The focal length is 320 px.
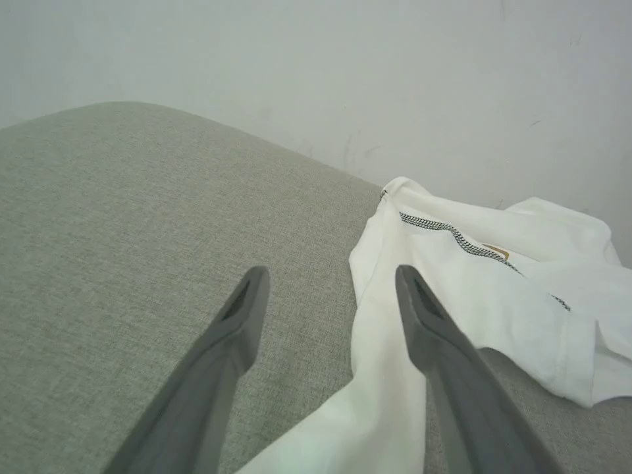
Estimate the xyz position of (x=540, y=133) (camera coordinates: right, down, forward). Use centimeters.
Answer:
(31.7, -14.7, 42.5)

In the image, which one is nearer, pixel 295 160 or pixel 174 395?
pixel 174 395

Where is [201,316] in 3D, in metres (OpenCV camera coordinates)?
(-0.057, 0.040, 0.169)

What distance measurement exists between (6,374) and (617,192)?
2.178 ft

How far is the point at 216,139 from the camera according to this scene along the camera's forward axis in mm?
354

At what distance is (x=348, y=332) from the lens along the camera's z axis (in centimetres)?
18.2

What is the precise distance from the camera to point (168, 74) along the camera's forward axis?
0.517 meters

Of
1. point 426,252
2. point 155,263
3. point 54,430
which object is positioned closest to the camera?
point 54,430

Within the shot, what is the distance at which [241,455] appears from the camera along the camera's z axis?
0.422 ft

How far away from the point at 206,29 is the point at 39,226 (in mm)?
397

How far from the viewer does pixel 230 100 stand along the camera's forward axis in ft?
1.693

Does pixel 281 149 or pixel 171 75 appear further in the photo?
pixel 171 75

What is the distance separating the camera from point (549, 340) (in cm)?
17.7

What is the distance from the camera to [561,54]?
368 mm

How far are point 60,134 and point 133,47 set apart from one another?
0.989 feet

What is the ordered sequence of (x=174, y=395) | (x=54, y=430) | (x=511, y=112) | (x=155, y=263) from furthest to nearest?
(x=511, y=112) → (x=155, y=263) → (x=54, y=430) → (x=174, y=395)

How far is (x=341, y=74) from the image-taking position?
1.486 feet

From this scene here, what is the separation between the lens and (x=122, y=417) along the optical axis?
13.0 cm

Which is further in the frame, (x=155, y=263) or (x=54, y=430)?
(x=155, y=263)

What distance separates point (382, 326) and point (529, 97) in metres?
0.419

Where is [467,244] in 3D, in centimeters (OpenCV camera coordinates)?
(11.9, 0.6, 24.6)

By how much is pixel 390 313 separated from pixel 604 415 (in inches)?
6.01

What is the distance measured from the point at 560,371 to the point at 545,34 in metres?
0.407
